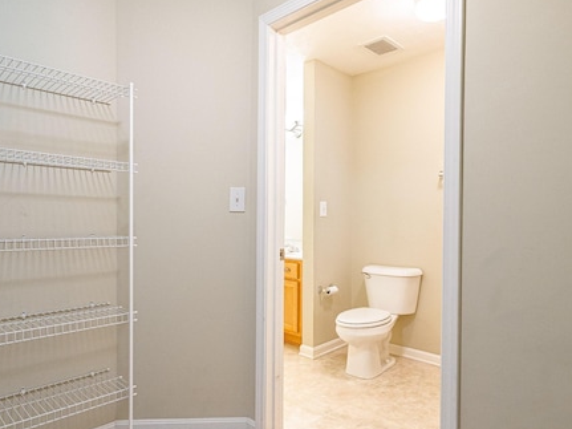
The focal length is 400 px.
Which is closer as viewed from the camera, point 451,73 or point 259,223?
point 451,73

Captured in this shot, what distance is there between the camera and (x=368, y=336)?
2.72 metres

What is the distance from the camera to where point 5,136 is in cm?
172

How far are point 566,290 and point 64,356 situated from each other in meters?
2.01

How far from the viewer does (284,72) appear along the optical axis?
204 cm

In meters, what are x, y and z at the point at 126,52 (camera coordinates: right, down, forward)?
(-0.80, -0.81, 2.05)

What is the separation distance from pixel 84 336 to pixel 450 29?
79.4 inches

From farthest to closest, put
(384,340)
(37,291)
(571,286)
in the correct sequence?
(384,340) > (37,291) > (571,286)

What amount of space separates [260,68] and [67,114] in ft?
3.04

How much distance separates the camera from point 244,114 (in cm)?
208

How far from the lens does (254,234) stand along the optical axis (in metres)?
2.06

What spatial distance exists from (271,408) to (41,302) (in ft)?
3.89

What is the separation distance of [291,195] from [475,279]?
3005 mm

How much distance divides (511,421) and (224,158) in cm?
162

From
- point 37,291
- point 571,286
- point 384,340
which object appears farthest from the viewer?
point 384,340

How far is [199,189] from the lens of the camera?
2.07 metres

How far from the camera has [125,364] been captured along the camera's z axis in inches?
80.2

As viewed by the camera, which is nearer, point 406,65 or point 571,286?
point 571,286

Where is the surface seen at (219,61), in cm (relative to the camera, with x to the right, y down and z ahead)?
(-34, -78, 208)

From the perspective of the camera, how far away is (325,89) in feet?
10.9

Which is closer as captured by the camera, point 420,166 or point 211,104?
point 211,104

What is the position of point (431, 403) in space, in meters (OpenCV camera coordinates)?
(0.90, 1.16, 2.42)

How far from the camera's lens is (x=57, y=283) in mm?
1849
